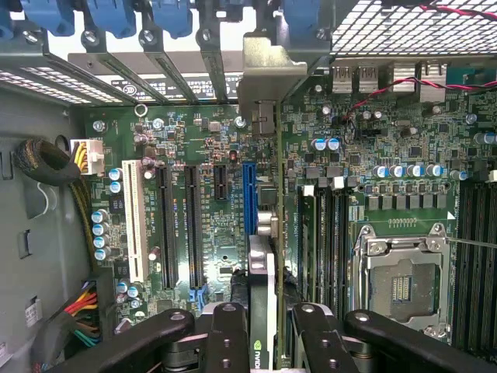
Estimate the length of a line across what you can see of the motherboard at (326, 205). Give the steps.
Real span ≈ 34.1 cm
Edge pixels: (91, 191), (461, 213)
Span in the image = √((461 - 91)² + (213 - 191)²) = 371 px
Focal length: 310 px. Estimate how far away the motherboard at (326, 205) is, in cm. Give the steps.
Distance from the camera = focal length · real span / span in the image = 310 · 34.1 / 371 = 28.5 cm
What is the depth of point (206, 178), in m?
0.279
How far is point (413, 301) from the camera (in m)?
0.301
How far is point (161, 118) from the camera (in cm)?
27.0
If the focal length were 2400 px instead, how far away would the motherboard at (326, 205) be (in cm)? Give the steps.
Distance from the camera = focal length · real span / span in the image = 2400 · 34.1 / 371 = 220.6 cm
